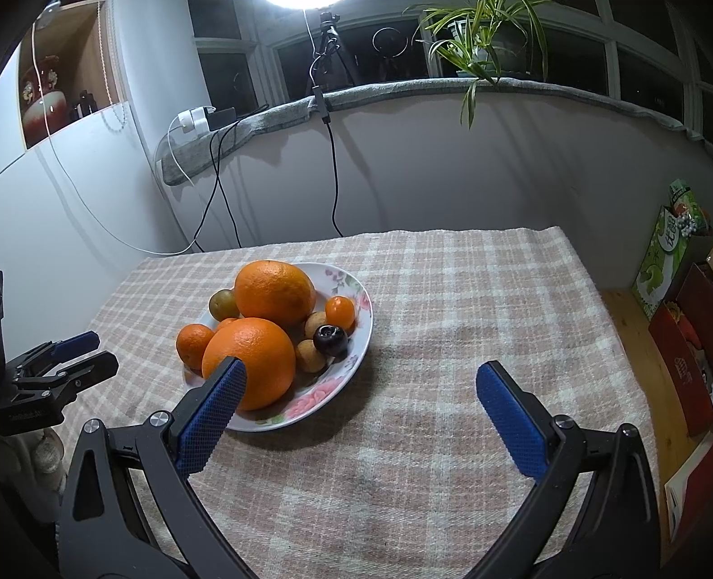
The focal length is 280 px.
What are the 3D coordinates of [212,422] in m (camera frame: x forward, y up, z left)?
(0.076, -0.045, 0.048)

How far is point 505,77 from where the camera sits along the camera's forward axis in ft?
0.981

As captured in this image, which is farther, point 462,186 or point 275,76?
point 275,76

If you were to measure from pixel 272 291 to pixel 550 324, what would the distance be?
0.234m

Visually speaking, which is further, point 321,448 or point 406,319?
point 406,319

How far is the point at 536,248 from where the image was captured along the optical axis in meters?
0.274

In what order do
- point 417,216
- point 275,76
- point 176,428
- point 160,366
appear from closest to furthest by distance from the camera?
point 176,428, point 160,366, point 417,216, point 275,76

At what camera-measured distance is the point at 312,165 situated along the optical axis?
465mm

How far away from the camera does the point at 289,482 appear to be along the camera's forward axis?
148 mm

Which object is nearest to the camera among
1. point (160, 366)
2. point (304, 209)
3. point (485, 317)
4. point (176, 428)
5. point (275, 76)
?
point (176, 428)

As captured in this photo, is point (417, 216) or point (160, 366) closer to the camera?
point (160, 366)

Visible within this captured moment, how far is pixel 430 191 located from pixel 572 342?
355mm

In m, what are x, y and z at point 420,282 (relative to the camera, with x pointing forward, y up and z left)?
(0.277, 0.007, -0.065)

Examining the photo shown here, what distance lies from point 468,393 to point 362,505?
4.13 inches

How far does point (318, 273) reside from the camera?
0.272 m

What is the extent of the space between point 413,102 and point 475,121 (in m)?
0.103

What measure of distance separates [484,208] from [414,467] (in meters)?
0.442

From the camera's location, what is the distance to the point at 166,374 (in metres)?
0.243

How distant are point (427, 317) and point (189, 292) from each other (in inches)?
12.89

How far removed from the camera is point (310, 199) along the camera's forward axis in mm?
514

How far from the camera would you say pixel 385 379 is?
0.200 metres

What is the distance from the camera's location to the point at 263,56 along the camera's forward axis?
2.773 ft

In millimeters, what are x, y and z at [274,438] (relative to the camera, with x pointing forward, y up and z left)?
(175, -109, 60)
